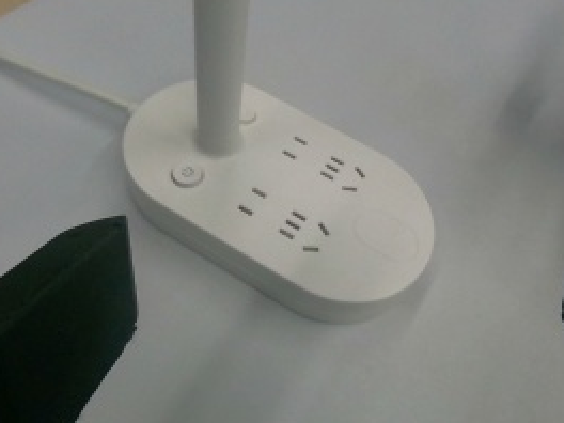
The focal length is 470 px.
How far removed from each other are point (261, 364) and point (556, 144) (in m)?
0.268

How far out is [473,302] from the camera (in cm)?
25.8

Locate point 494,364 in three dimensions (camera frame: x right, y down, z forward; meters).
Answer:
(0.113, 0.081, 0.240)

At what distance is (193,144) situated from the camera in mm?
253

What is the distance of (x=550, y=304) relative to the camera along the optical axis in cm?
26.2

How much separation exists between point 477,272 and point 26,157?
10.63 inches

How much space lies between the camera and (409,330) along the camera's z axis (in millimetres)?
245

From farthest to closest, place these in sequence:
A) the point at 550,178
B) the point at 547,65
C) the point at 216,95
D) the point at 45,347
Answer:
the point at 547,65 > the point at 550,178 > the point at 216,95 > the point at 45,347

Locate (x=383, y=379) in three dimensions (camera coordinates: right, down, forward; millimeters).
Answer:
(51, 84, 230)

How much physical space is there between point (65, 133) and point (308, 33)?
193 mm

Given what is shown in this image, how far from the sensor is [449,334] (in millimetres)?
246

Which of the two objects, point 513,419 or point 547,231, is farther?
point 547,231

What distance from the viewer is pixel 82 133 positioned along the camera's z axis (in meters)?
0.286

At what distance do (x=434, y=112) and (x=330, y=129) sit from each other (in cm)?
10.7

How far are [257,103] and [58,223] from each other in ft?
0.419

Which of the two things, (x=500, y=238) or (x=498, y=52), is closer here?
(x=500, y=238)

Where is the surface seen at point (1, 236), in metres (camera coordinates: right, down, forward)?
(-0.145, 0.013, 0.246)

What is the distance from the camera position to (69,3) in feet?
1.133

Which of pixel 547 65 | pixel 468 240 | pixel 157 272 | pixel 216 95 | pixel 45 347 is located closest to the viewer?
pixel 45 347

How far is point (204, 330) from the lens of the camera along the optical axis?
0.763 feet

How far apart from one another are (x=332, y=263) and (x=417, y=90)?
7.20 inches

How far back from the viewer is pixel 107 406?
0.210 metres

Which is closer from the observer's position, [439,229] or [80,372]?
[80,372]
